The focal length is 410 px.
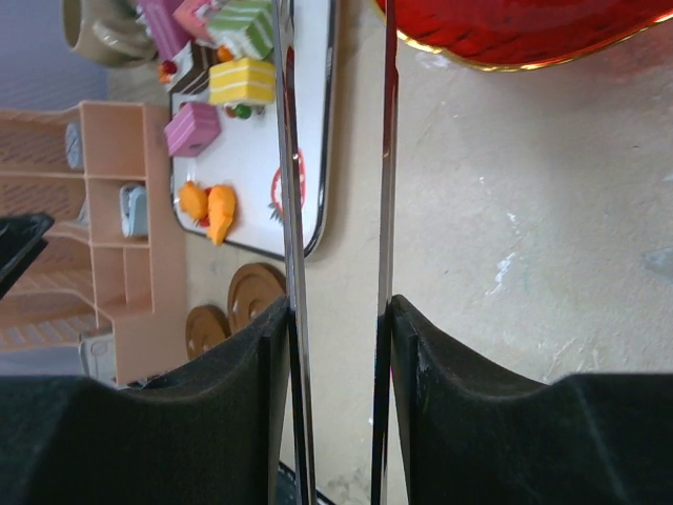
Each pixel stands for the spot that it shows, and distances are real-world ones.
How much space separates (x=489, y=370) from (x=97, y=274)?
1.765 ft

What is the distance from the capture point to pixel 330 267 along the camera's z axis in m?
0.33

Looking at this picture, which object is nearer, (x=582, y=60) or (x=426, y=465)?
(x=426, y=465)

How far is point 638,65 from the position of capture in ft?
0.59

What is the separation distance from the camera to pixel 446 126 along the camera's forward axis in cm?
24.9

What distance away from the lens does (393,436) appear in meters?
0.30

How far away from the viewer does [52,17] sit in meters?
0.63

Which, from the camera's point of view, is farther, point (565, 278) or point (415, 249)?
point (415, 249)

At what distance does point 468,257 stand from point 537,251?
0.04 m

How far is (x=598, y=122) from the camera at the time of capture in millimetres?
193

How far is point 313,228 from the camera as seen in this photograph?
336 millimetres

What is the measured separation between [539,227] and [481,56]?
0.301 ft

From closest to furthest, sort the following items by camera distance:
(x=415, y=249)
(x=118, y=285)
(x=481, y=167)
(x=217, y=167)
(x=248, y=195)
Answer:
(x=481, y=167) < (x=415, y=249) < (x=248, y=195) < (x=217, y=167) < (x=118, y=285)

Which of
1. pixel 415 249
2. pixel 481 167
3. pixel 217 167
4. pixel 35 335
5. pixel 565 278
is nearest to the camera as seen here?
pixel 565 278

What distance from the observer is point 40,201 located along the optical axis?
659 mm

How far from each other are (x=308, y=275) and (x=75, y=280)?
47.9 cm

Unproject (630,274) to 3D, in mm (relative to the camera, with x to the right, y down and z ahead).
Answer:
(134, 7, 191)

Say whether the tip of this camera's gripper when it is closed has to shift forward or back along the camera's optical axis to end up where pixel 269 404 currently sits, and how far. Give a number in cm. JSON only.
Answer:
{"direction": "back", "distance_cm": 5.6}

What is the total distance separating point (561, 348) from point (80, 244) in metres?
0.76

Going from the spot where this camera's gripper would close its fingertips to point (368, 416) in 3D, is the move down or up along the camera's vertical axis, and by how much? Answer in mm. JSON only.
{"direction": "down", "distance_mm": 108}

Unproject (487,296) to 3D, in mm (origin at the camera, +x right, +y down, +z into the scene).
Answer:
(84, 22, 242)

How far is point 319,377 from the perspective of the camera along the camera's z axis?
0.36m

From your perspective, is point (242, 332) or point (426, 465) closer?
point (426, 465)

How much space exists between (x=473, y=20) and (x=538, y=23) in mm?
34

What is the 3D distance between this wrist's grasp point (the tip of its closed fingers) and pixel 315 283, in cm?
20.1

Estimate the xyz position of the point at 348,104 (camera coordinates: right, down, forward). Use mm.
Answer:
(4, -112, 302)

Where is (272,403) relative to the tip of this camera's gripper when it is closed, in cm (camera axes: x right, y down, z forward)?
(-1.6, 1.9, -5.1)
